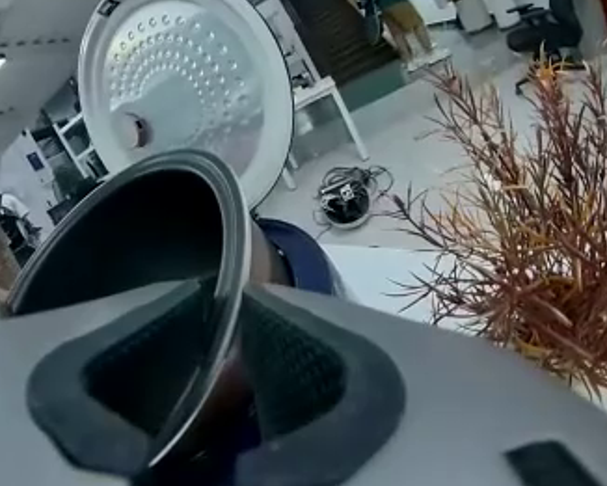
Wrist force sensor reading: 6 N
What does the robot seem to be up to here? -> It seems to be putting a pot into a cooker or lifting it out.
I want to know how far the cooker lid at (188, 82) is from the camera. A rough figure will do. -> About 0.2 metres
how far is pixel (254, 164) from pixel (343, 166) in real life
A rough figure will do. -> About 2.4 metres
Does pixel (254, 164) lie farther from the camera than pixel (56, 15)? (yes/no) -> No
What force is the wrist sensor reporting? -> 6 N
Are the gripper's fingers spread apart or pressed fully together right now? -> They look at least partly open, with a gap between the two dark fingertips.
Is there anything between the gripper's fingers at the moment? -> Yes, the rim of a dark pot is between the fingertips.
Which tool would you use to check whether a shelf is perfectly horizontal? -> A spirit level
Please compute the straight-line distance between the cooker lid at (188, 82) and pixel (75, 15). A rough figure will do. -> About 3.5 metres
